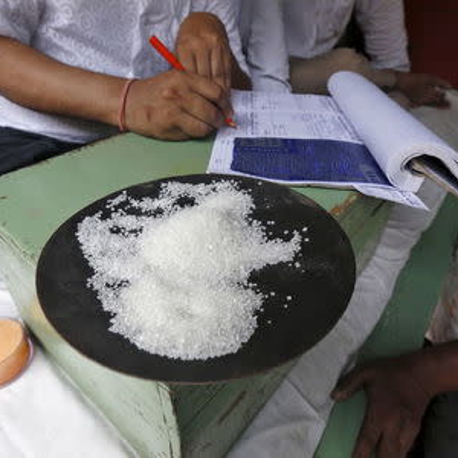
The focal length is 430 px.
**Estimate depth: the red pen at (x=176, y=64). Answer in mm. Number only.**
465

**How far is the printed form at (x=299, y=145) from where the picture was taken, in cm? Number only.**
44.1

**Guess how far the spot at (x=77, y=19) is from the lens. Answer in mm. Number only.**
483

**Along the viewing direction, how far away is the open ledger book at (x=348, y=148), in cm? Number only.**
44.2

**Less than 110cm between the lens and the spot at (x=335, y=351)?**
yep

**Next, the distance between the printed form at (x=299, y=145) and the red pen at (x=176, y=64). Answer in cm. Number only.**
15.9

